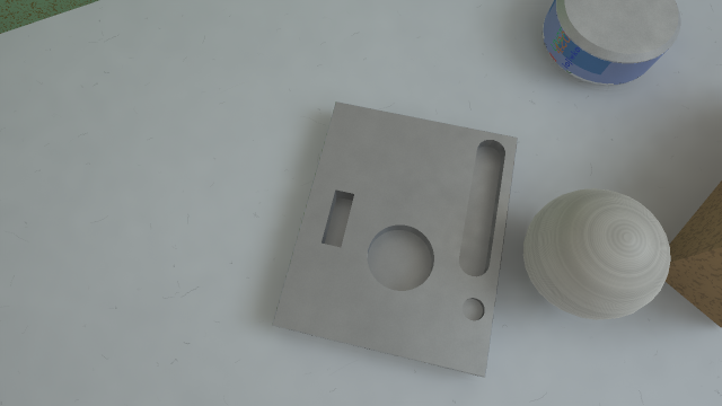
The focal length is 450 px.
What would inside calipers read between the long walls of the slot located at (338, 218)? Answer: roughly 0.013m
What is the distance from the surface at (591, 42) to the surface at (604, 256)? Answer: roughly 0.161m
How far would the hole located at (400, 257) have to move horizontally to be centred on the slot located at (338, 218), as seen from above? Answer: roughly 0.046m
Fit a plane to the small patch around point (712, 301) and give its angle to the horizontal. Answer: roughly 90°
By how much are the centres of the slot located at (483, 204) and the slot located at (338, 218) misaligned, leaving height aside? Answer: roughly 0.092m
